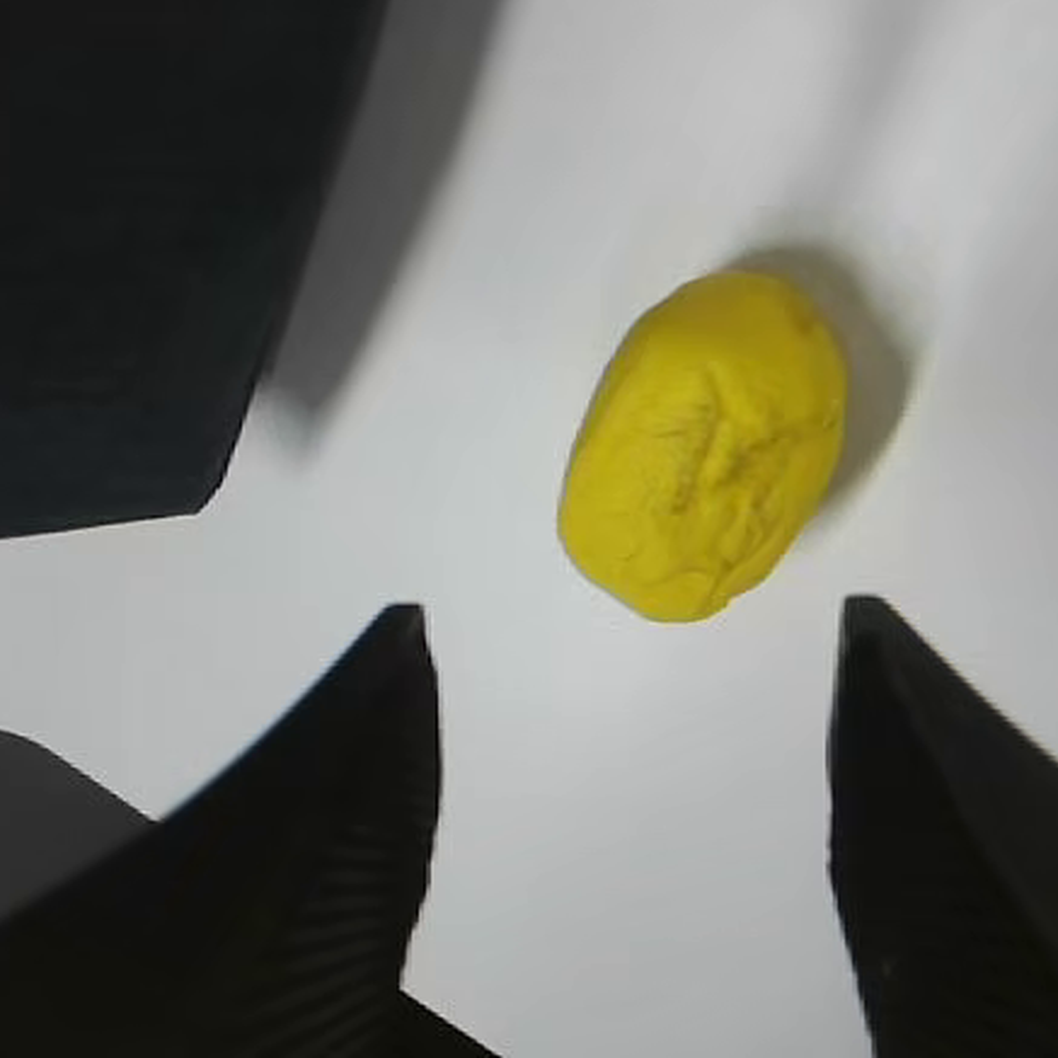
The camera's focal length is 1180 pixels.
how wide is the lemon seen at (703,446), more than 0.02 metres? (Y/N)
=> Y
Tell me how far into the scene the lemon seen at (703,446) sits, measured from the camera. Use m.
=> Looks like 0.196 metres.
What's the end-to-end length of the lemon seen at (703,446) in m?
=> Looks like 0.064 metres.
